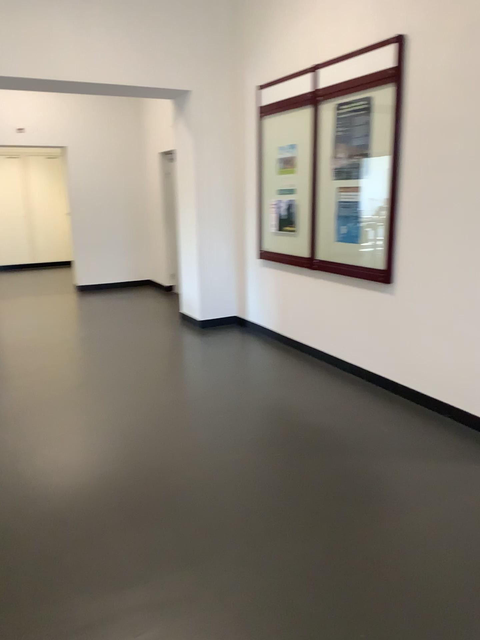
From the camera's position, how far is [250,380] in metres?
4.18

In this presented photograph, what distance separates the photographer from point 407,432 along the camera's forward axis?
323 centimetres

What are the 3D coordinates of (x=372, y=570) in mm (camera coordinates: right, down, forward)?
(511, 980, 2064)

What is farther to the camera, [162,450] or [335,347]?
[335,347]

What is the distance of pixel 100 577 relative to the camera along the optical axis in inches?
80.8

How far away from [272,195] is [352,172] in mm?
1108

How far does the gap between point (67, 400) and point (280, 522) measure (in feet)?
6.74

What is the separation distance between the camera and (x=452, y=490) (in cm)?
260

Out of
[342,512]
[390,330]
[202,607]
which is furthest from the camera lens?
[390,330]

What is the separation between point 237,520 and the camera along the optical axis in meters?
2.39

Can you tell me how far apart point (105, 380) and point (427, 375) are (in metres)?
2.43

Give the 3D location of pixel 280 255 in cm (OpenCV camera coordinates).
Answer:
(36, -58, 489)

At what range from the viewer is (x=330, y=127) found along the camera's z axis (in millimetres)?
4082

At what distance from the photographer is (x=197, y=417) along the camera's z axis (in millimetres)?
3486

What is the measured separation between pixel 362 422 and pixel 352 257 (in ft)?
4.30

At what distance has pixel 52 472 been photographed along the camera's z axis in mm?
2820

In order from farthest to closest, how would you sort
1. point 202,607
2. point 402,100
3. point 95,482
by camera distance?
point 402,100, point 95,482, point 202,607

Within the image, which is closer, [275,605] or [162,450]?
[275,605]

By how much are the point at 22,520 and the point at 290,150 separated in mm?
3498

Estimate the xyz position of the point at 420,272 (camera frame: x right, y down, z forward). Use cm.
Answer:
(117, -30, 347)

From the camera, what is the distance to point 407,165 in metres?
3.46

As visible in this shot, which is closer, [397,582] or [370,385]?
[397,582]

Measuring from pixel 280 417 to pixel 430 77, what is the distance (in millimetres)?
2305
